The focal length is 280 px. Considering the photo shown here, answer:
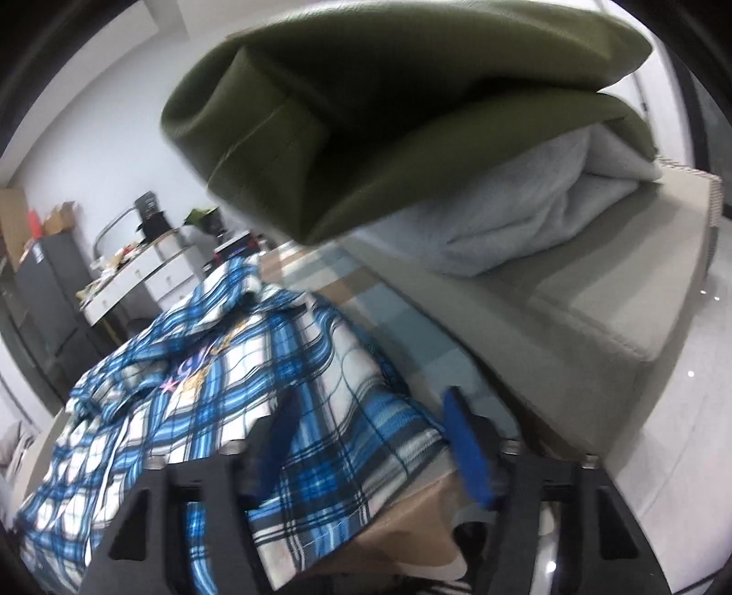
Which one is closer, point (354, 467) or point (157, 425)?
point (354, 467)

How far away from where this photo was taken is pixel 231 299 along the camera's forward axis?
31.3 centimetres

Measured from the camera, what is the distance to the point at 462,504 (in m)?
0.085

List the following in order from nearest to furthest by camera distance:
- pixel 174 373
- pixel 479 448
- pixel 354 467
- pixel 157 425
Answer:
1. pixel 479 448
2. pixel 354 467
3. pixel 157 425
4. pixel 174 373

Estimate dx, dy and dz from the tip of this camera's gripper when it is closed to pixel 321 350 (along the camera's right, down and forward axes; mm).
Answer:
(-38, -12, 65)

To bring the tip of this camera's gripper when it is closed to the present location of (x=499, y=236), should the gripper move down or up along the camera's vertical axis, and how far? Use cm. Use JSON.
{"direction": "up", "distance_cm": 6.3}

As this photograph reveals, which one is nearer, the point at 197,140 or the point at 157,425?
the point at 197,140

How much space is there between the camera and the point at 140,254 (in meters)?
1.215

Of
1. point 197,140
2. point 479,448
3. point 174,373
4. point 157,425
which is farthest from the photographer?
point 174,373

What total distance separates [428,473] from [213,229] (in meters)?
1.924

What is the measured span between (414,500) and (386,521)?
0.54 inches

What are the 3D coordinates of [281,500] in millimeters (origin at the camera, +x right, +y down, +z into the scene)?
(-42, 83, 103)

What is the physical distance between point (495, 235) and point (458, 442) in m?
0.072

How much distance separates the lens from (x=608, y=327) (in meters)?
0.064

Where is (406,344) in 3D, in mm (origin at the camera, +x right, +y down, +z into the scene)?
(20, 18, 173)

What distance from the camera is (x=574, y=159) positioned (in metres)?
0.071

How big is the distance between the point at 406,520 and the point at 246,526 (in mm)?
65

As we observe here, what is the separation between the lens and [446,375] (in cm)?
14.1

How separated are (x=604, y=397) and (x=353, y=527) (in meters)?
0.099

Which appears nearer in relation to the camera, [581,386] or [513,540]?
[513,540]

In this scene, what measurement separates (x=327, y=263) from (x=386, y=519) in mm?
335

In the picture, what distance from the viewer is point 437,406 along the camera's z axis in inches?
4.97

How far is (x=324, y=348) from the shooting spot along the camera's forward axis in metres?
0.193

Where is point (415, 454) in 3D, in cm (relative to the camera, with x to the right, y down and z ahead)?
(1.5, 5.0, 9.3)

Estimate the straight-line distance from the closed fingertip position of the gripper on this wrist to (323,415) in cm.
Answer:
3.5

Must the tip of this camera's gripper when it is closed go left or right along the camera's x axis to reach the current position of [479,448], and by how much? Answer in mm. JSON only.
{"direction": "right", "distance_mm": 30}

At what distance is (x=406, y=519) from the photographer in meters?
0.086
